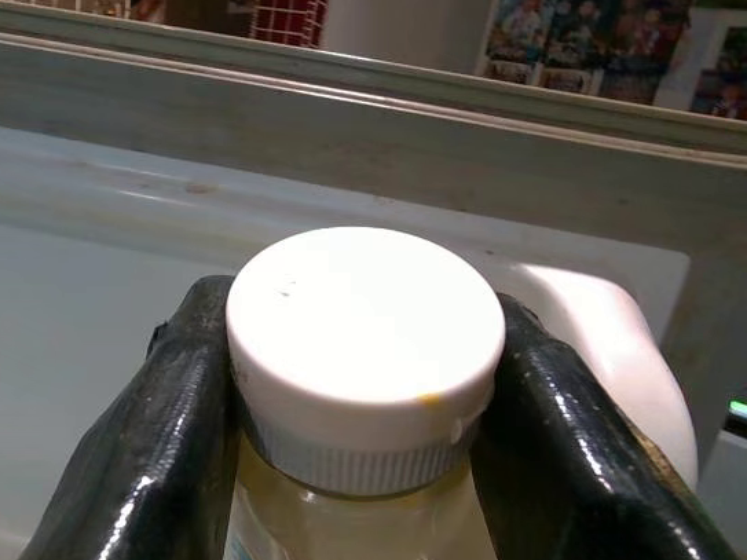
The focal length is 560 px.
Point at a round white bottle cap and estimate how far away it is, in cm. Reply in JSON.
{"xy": [366, 332], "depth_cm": 6.8}
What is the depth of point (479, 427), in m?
0.08
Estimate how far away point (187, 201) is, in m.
0.15
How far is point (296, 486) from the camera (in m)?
0.07
